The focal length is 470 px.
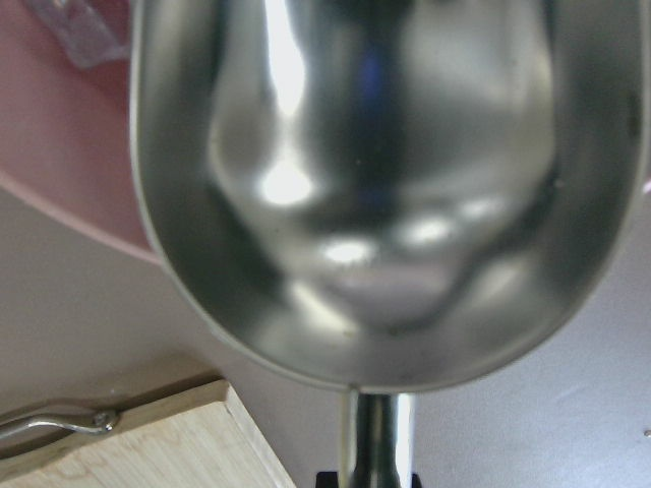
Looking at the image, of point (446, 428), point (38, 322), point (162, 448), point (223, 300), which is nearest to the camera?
point (223, 300)

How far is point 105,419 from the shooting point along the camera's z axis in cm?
24.1

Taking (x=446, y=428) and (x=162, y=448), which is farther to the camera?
(x=446, y=428)

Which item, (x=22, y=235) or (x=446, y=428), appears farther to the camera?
(x=446, y=428)

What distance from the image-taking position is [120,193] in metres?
0.12

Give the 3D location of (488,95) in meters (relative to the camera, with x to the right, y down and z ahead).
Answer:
(0.037, -0.033, 0.106)

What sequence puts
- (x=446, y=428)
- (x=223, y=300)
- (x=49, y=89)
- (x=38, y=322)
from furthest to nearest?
(x=446, y=428)
(x=38, y=322)
(x=49, y=89)
(x=223, y=300)

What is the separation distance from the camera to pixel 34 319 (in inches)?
8.68

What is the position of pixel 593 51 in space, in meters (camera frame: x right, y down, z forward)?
(0.055, -0.039, 0.096)

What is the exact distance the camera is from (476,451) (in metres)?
0.29

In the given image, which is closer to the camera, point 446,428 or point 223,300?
point 223,300

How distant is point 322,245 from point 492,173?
0.04 meters

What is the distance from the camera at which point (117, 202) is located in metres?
0.12

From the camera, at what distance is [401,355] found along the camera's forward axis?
0.331 feet

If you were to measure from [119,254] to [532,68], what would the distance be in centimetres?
17.8

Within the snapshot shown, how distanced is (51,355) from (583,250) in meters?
0.24

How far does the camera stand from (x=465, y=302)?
0.10 metres

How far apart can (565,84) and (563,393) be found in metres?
0.23

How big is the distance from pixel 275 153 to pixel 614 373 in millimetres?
258

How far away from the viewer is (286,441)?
0.27 m

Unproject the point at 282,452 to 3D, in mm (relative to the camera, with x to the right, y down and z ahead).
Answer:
(-26, 123, 275)

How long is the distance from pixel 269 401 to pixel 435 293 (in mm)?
176

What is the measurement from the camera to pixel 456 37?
0.347 feet
